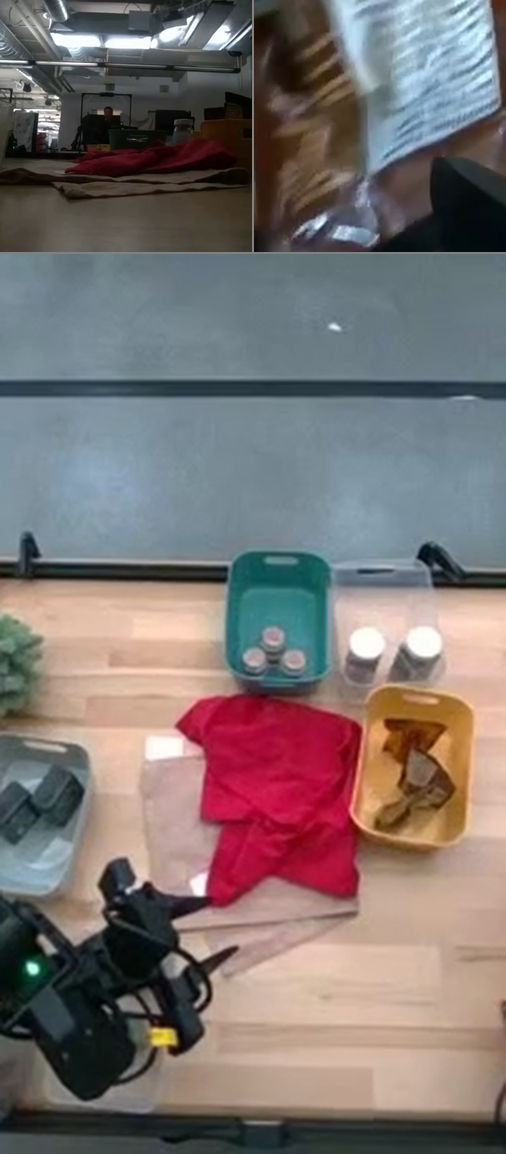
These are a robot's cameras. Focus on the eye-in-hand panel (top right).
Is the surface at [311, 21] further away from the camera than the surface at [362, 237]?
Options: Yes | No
No
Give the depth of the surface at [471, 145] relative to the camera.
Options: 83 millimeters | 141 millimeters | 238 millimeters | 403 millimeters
141 millimeters
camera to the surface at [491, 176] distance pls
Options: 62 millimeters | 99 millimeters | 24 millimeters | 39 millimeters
99 millimeters
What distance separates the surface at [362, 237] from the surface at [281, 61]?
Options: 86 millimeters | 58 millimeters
58 millimeters
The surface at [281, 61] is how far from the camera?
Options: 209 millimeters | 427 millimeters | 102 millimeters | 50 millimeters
102 millimeters
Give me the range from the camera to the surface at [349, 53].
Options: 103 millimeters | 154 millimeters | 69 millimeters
103 millimeters
